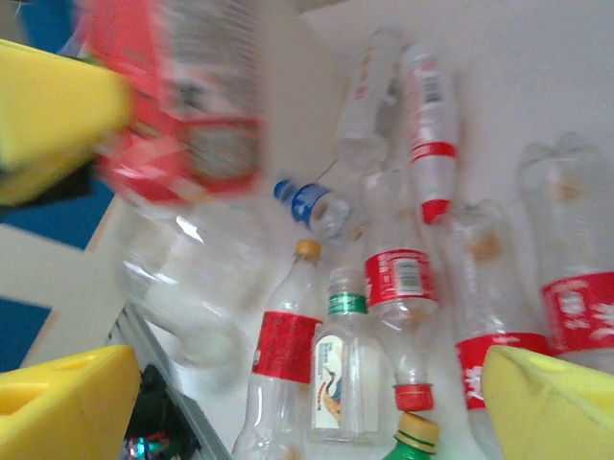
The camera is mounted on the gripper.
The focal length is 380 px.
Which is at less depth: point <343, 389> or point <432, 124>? point <343, 389>
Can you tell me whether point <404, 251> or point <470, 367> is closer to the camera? point <470, 367>
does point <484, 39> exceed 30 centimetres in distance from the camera yes
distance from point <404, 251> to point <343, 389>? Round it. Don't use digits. thirteen centimetres
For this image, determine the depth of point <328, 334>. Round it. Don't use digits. thirty-five centimetres
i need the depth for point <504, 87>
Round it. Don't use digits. thirty-nine centimetres
